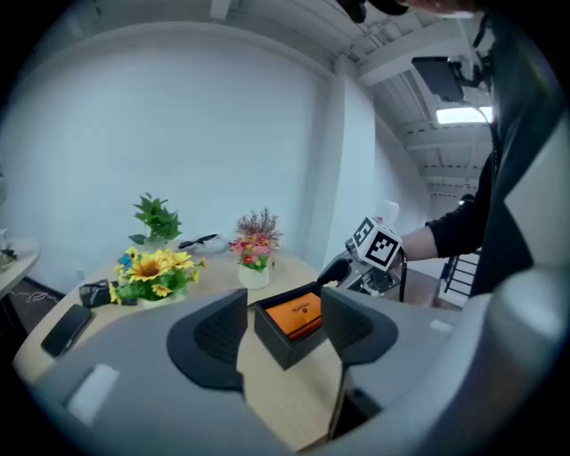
Input: Let me know the depth of the box seen at (280, 343). (in mm) Roughly is fine. Tell me briefly.
Output: The camera is 190 mm from the box seen at (280, 343).
Input: Depth estimate for the spot at (373, 275), please. (in mm) Roughly is fine. Tell me briefly.
Output: That's 219 mm.
Input: Compute the depth of the spot at (182, 199) in camera coordinates. (in mm) Roughly is fine. Tell me briefly.
Output: Depth: 690 mm.
Input: 3000 mm — is the spot at (392, 175) closer than that to the camera? (Y/N)
Output: Y
Input: Camera distance of the spot at (395, 264)? (in mm) Roughly is fine. Tell me briefly.
Output: Roughly 222 mm.
Input: How far from the spot at (264, 164) is the box seen at (280, 343)? (in mm) Roughly is fine. Tell me briefly.
Output: Roughly 999 mm in a straight line.
